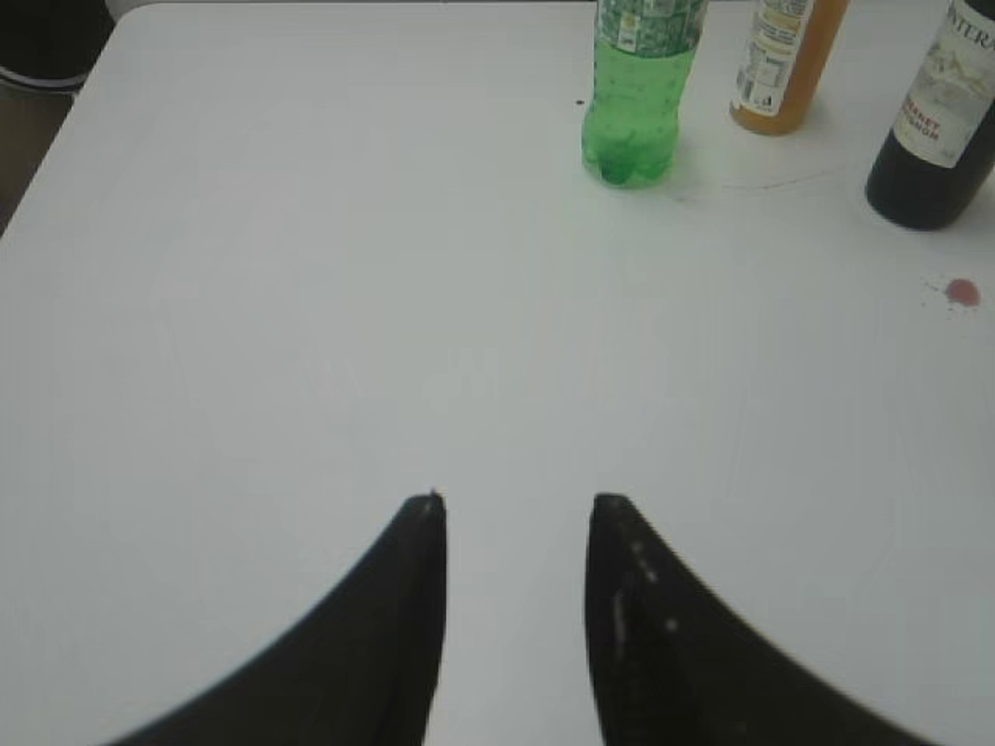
1. If I pad the canvas so the white label at (757,69) ends up centred, which side needs no padding, left or right?
A. right B. left
B
2. Someone sharing the camera's viewpoint is told to glance toward the white label at (757,69). With 12 o'clock straight ahead, should they glance nearer 9 o'clock or 3 o'clock?
A. 9 o'clock B. 3 o'clock
B
